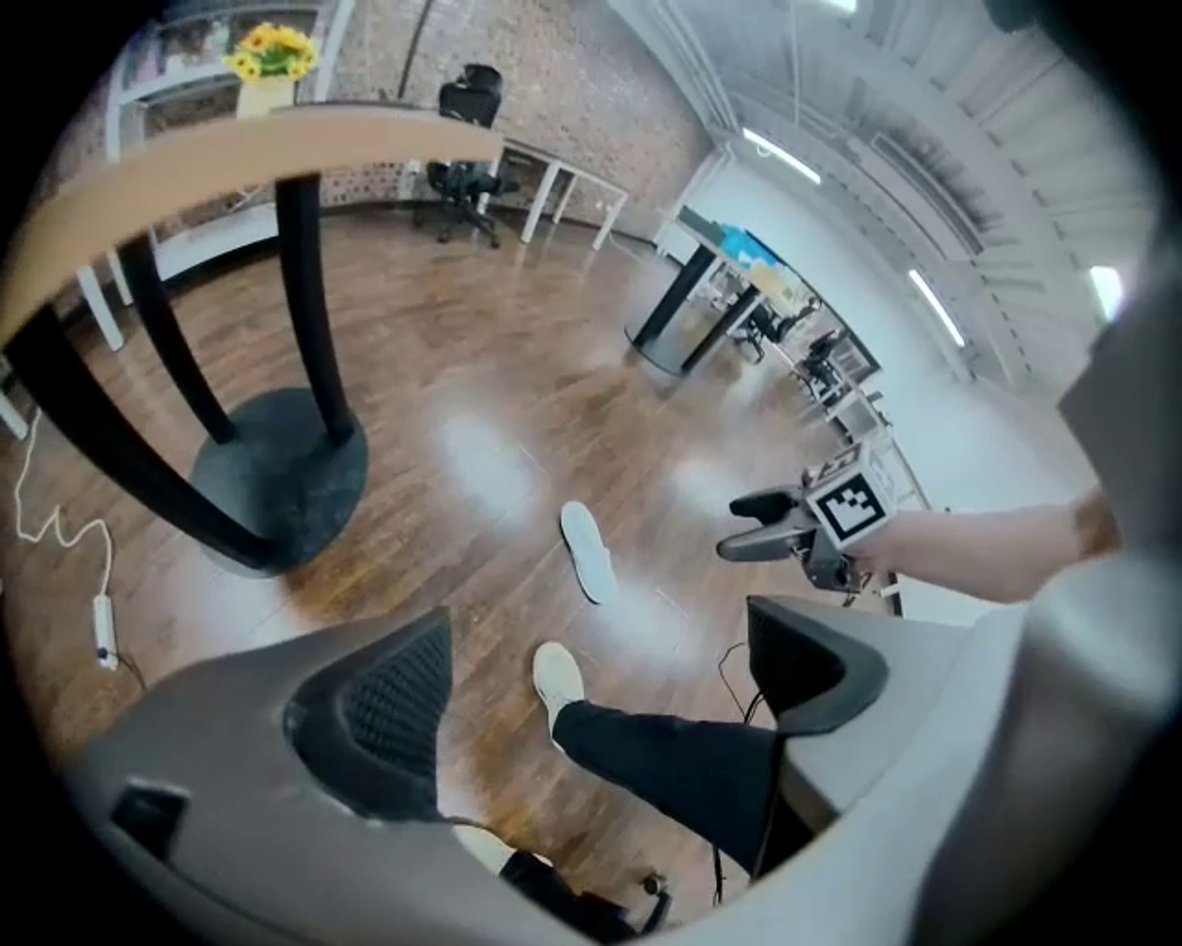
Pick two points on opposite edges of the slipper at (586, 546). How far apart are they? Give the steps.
Physical size ≈ 33.8 cm
Opposite edges: (570, 501), (607, 603)
Size in the image = √((607 − 570)² + (603 − 501)²) = 109 px
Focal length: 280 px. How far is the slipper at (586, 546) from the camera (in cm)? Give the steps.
Distance from the camera = focal length × physical size / size in the image = 280 × 33.8 / 109 = 86.8 cm
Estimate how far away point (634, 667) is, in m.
0.709
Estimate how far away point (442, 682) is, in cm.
8.9
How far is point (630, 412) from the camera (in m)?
1.326
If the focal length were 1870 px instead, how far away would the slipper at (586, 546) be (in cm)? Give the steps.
Distance from the camera = focal length × physical size / size in the image = 1870 × 33.8 / 109 = 579.9 cm
